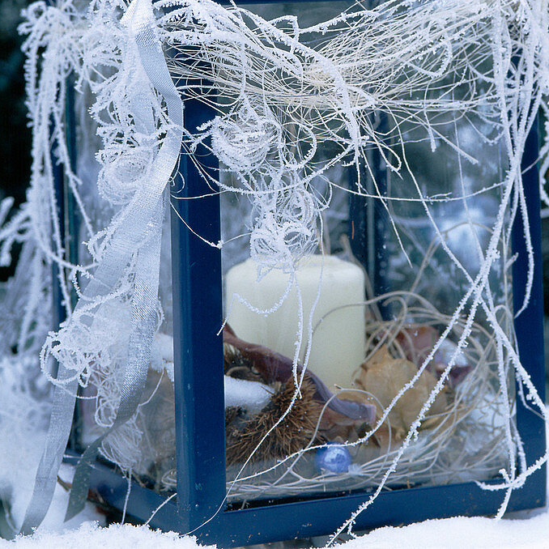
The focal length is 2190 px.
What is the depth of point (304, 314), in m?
1.10
